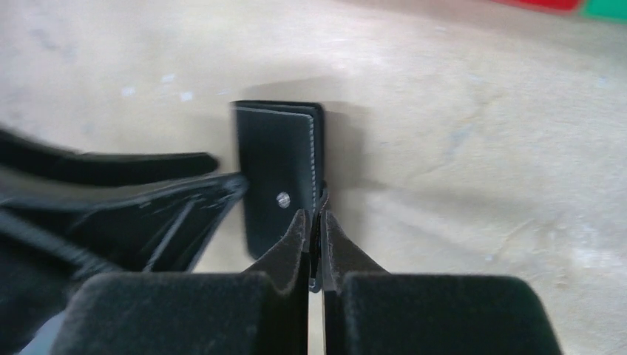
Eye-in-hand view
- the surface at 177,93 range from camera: 9 in.
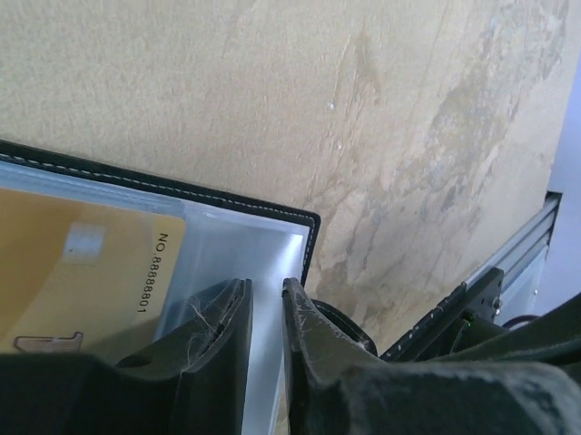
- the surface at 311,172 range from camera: 7 in.
